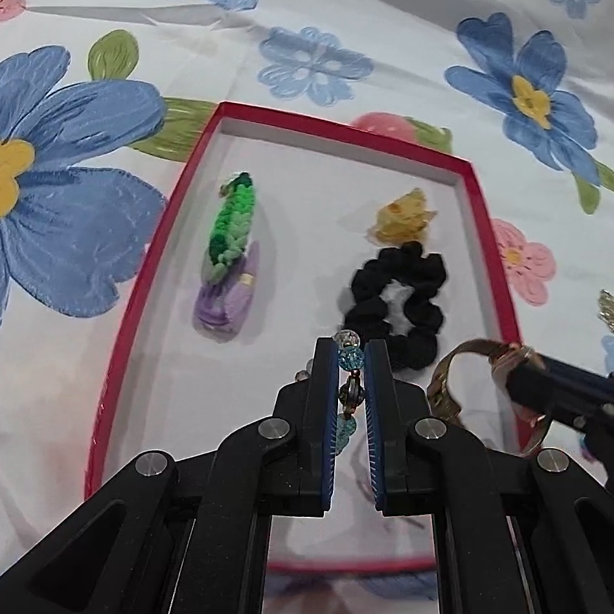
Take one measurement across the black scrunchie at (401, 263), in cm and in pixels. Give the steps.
Real size ≈ 5.2 cm
Opposite edges: (353, 297), (441, 313)
Apparent size = √((441 - 353)² + (313 - 297)²) = 89 px
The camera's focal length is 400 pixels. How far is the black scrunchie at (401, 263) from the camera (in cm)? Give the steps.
Depth = focal length × real size / apparent size = 400 × 5.2 / 89 = 23.4 cm
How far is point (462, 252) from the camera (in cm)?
29.3
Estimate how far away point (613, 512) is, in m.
0.05
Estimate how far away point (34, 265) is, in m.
0.17
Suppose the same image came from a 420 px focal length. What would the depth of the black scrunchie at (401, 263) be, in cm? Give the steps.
Depth = focal length × real size / apparent size = 420 × 5.2 / 89 = 24.5 cm
